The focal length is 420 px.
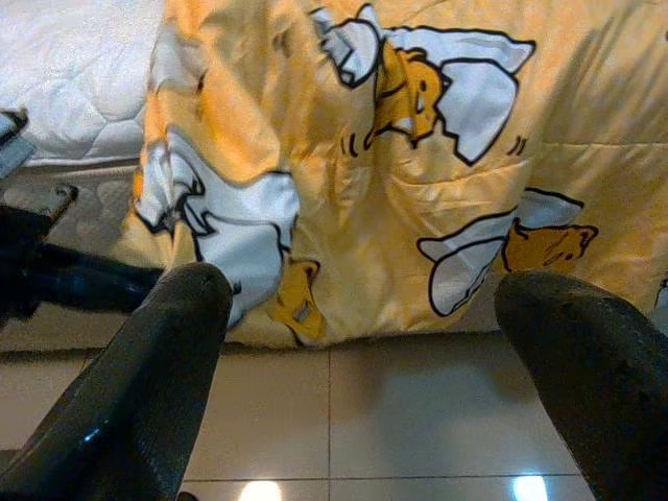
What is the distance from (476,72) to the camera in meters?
0.39

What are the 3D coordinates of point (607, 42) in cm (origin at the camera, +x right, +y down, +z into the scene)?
(25.3, -19.0, 38.6)

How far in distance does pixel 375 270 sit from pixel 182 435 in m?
0.49

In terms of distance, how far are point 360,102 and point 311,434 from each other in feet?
2.07

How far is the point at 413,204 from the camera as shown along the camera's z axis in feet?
1.48

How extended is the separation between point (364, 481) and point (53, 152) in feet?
2.27

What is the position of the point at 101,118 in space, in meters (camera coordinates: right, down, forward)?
(-0.273, -0.156, 0.503)

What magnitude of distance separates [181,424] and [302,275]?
475 millimetres

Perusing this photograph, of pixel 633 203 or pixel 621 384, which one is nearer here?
pixel 621 384

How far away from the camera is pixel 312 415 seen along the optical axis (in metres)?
0.81

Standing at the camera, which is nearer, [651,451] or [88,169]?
[651,451]

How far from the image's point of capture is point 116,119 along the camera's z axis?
50.0 cm

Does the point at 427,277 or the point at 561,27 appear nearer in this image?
the point at 561,27

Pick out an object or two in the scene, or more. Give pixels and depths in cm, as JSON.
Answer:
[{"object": "hanging blanket", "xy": [397, 176], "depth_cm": 44.2}]

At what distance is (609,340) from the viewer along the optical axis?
0.224 feet

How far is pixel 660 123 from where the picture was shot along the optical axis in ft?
1.42

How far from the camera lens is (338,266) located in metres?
0.54

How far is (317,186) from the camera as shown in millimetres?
438
